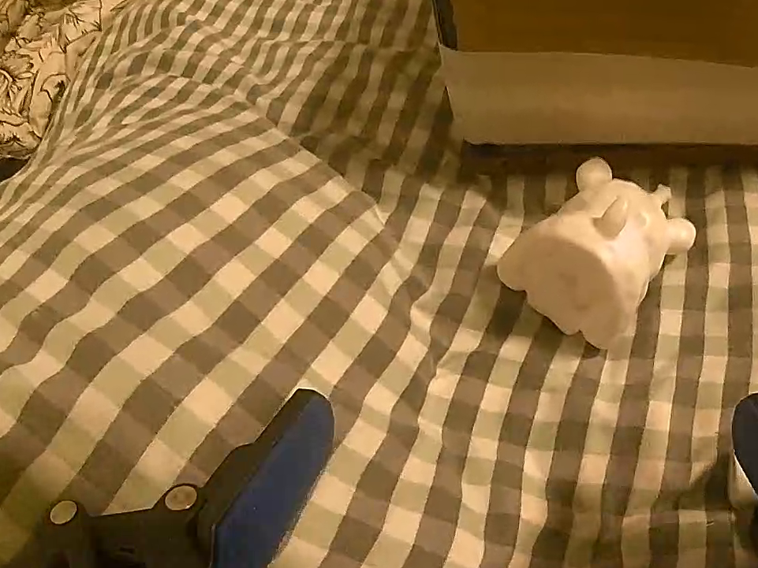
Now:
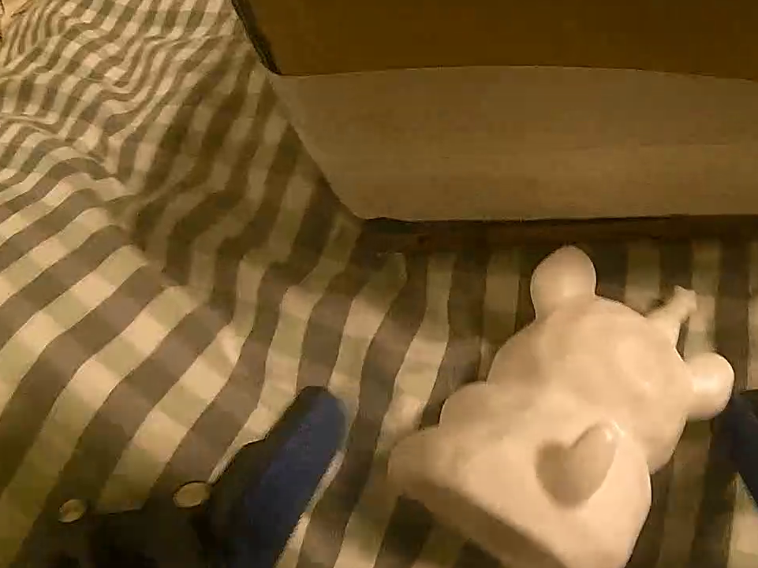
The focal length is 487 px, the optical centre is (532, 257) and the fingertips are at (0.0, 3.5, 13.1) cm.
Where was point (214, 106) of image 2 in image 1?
[345, 84]
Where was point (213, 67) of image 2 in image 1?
[334, 60]
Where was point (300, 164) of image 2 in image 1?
[419, 120]
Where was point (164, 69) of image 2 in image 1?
[290, 59]
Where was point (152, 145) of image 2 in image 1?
[297, 105]
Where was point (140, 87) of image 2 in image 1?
[267, 70]
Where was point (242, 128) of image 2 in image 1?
[369, 98]
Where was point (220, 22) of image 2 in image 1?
[322, 31]
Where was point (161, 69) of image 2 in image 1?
[286, 59]
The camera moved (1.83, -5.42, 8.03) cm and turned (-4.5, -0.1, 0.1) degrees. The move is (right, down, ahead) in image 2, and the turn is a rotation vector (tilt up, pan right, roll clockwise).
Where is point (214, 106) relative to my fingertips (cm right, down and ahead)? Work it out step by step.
Match in image 1: (345, 84)
Lens distortion: too large to triangulate
Estimated depth ≈ 14.8 cm
Right of the camera ≈ -11.9 cm
Down from the camera ≈ -5.7 cm
From the fingertips = (right, down, depth) - fingertips = (-11.9, -5.7, 14.8) - (0.0, 3.5, 13.1) = (-11.9, -9.2, 1.7) cm
If I closed now, would that point be between the fingertips? no
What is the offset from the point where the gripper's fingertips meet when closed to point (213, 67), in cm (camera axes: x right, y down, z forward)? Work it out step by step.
Match in image 1: (334, 60)
Lens distortion: too large to triangulate
Estimated depth ≈ 15.8 cm
Right of the camera ≈ -13.2 cm
Down from the camera ≈ -7.9 cm
From the fingertips = (right, down, depth) - fingertips = (-13.2, -7.9, 15.8) - (0.0, 3.5, 13.1) = (-13.2, -11.4, 2.7) cm
If I closed now, would that point be between the fingertips? no
